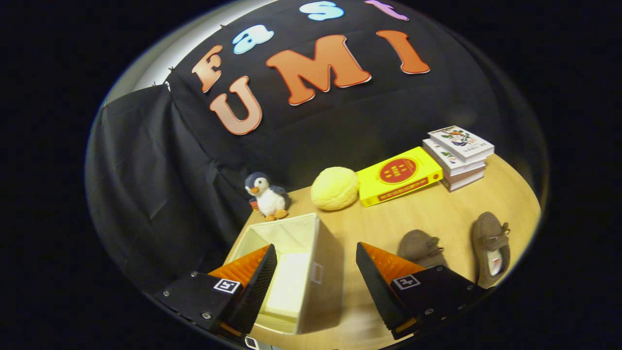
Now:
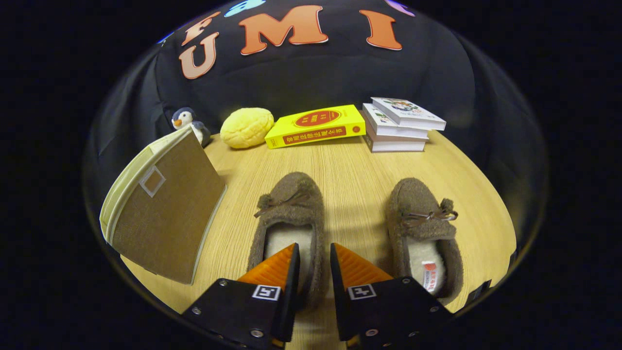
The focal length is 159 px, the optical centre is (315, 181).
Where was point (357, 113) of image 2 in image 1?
[430, 159]
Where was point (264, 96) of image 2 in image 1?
[328, 148]
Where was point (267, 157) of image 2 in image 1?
[368, 216]
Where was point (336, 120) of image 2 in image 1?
[418, 171]
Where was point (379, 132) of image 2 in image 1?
[452, 173]
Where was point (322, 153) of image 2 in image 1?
[414, 204]
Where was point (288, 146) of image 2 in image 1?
[381, 202]
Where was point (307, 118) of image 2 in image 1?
[389, 172]
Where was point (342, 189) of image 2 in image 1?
[442, 233]
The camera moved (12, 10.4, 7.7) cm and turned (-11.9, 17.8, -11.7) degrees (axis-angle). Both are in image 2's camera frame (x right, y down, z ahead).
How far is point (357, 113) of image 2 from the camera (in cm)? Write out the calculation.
Match in image 1: (430, 159)
Lens distortion: too large to triangulate
Estimated depth: about 39.9 cm
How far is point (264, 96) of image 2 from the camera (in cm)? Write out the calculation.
Match in image 1: (328, 148)
Lens distortion: too large to triangulate
Estimated depth: about 56.4 cm
